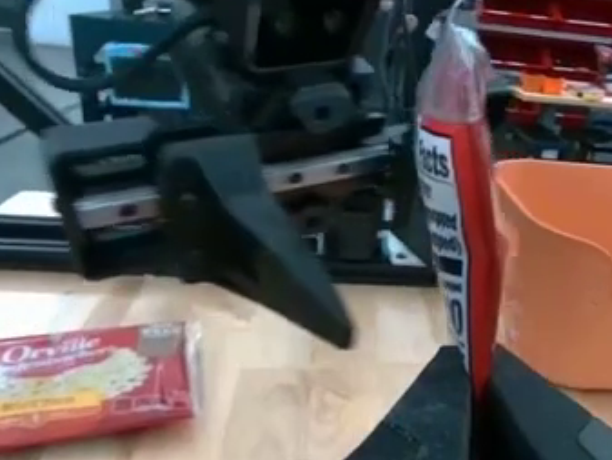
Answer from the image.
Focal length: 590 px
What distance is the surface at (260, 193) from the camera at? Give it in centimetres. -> 18.9 cm.
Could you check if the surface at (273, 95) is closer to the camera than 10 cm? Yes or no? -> No.
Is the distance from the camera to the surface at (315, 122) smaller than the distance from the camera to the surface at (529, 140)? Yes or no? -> Yes.
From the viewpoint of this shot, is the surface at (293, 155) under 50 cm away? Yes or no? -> Yes.
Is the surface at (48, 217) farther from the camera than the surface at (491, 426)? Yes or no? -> Yes.
